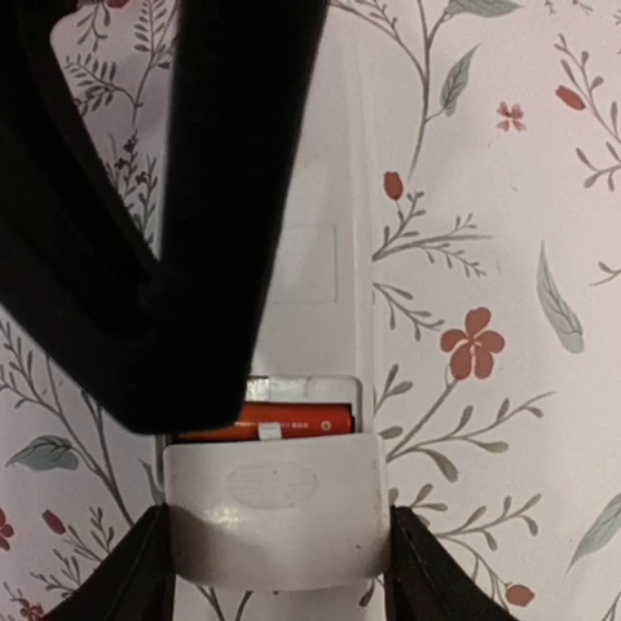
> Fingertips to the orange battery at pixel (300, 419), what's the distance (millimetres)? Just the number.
28
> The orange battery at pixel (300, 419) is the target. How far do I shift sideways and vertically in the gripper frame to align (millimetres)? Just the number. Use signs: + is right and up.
[5, 24]
